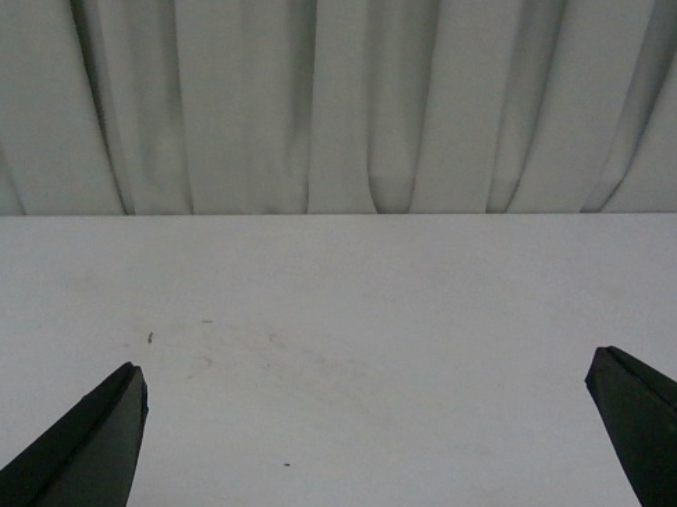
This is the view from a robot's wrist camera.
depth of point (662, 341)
Depth: 519 mm.
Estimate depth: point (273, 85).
The depth is 565 mm.
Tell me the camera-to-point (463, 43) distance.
I'd say 548 mm.
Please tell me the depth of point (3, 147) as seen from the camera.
581 mm.
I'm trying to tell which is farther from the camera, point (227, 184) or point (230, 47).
Point (227, 184) is the more distant one.
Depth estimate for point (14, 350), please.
I'd estimate 469 mm.
